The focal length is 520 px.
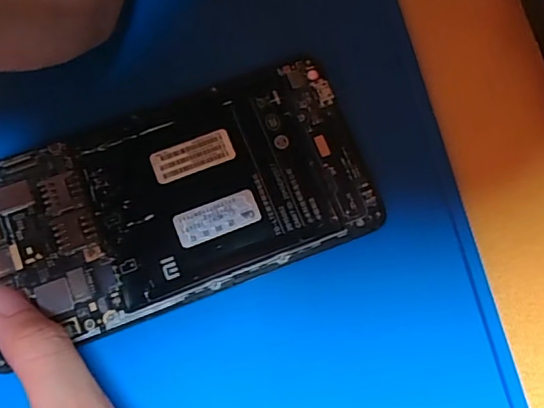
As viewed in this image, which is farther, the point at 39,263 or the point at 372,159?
the point at 372,159

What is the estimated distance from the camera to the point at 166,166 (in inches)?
7.57

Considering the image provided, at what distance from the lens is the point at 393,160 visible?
0.201 meters

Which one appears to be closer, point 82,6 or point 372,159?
point 82,6

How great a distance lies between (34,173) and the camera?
0.604 ft

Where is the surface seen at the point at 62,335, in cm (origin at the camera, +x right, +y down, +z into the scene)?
(-6.2, 3.9, 15.1)

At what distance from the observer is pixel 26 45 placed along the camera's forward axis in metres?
0.144

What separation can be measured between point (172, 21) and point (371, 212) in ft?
0.365

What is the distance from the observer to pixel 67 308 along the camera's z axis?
0.174 metres

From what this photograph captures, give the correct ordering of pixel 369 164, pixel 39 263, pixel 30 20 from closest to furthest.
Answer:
pixel 30 20 < pixel 39 263 < pixel 369 164

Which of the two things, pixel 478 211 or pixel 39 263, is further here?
pixel 478 211

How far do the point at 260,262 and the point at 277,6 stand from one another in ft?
0.357

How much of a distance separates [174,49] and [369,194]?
0.097 metres

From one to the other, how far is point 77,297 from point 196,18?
12.1 centimetres

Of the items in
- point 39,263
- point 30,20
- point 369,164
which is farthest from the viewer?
point 369,164

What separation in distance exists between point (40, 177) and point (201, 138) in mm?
60

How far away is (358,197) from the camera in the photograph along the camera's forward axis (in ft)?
0.638

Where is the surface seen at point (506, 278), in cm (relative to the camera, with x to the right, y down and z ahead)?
(8.6, 2.7, 19.8)

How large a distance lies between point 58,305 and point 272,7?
145 mm

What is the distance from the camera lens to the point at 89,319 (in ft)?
0.573

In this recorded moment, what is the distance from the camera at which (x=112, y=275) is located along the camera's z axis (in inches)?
7.08

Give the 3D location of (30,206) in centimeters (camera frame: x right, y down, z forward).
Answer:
(-8.6, 0.1, 18.1)

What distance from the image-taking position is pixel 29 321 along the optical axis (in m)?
0.152
